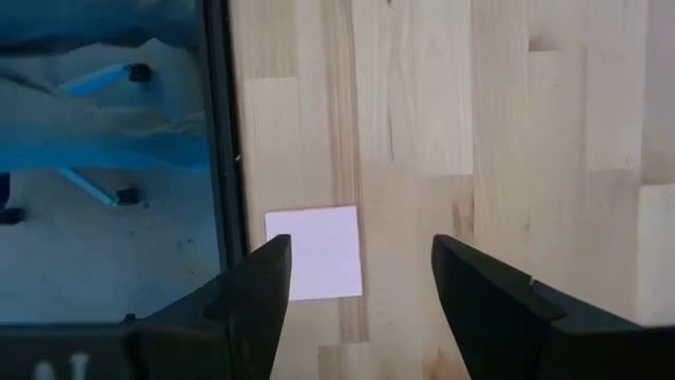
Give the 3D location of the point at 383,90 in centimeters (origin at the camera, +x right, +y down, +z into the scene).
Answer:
(4.0, -8.1, 27.5)

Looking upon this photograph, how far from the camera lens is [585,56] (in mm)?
273

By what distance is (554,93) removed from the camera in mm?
276

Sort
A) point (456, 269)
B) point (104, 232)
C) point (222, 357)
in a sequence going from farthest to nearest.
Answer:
point (104, 232) → point (456, 269) → point (222, 357)

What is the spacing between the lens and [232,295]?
0.211ft

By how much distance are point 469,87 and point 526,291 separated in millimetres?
243

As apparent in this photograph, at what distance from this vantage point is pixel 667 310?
30.0 cm

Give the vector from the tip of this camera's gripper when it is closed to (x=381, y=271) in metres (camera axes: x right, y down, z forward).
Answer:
(0.030, 0.052, 0.184)

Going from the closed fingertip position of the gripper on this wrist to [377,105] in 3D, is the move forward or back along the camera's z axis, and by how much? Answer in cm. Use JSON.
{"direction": "forward", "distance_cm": 16.7}

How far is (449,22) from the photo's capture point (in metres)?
0.269

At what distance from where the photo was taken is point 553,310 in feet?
0.201

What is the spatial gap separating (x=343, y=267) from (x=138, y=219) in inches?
36.55

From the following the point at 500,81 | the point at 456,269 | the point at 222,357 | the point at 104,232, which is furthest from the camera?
the point at 104,232

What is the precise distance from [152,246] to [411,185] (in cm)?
97.3

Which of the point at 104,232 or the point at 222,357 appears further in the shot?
the point at 104,232

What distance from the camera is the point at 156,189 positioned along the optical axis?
0.982 metres

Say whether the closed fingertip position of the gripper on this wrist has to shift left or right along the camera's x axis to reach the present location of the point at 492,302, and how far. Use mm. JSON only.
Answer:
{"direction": "right", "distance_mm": 26}

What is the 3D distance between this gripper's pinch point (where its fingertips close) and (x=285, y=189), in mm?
184

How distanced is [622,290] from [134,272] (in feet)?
3.784

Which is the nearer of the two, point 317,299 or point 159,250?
point 317,299

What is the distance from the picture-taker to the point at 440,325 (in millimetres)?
300

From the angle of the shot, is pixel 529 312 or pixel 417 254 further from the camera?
pixel 417 254

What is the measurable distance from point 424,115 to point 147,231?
0.987 metres

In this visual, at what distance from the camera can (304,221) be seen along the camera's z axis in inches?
11.17

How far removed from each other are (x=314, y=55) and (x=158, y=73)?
2.580 ft

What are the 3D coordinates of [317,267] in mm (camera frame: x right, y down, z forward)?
(-14, 65, 288)

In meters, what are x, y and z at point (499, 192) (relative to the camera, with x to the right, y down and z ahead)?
(0.140, 0.002, 0.286)
